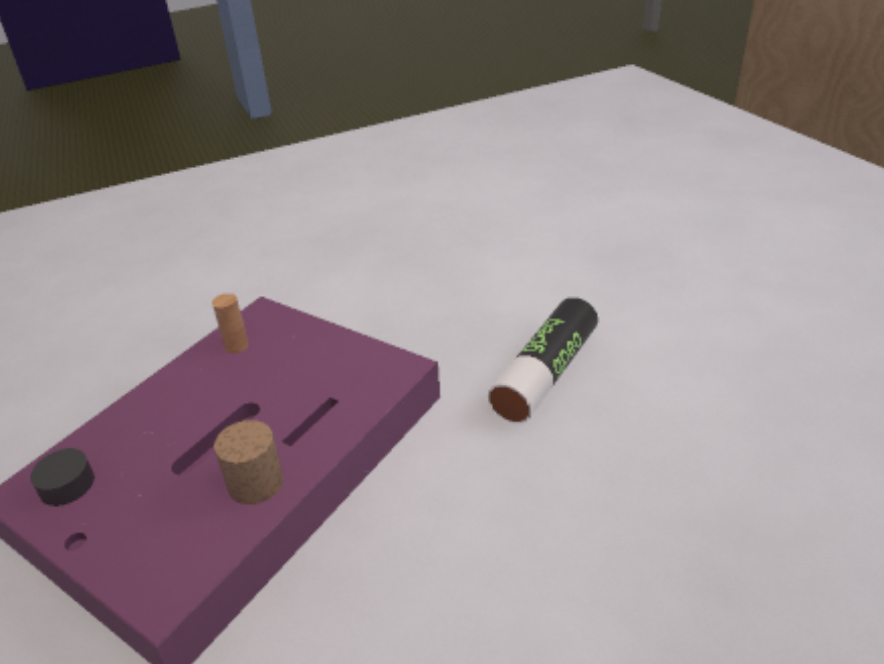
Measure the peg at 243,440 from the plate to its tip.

About 20 mm.

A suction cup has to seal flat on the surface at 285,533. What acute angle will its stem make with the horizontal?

About 1 deg.

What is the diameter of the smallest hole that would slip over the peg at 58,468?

About 19 mm.

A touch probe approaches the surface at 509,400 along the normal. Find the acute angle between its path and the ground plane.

About 1 deg.

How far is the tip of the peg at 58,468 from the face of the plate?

About 8 mm.

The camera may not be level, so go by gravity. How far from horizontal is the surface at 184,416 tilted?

About 0 deg.

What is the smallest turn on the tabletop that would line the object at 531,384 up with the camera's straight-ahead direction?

About 33 deg.

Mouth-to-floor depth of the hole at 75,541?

About 3 mm.

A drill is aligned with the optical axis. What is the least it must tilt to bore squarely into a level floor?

About 53 deg.

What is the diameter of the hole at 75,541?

About 7 mm.

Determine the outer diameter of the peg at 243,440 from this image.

About 19 mm.

